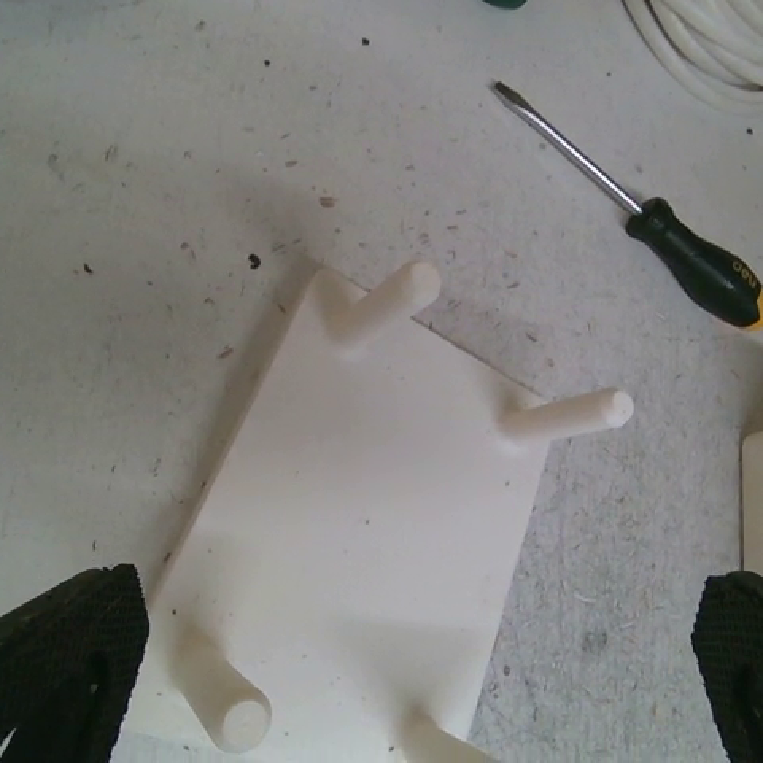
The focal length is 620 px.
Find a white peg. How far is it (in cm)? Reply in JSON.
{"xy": [410, 286], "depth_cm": 18.4}
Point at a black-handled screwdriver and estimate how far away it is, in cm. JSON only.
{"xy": [719, 282], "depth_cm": 33.0}
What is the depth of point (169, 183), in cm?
22.1
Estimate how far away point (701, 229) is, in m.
0.37
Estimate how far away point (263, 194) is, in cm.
23.8
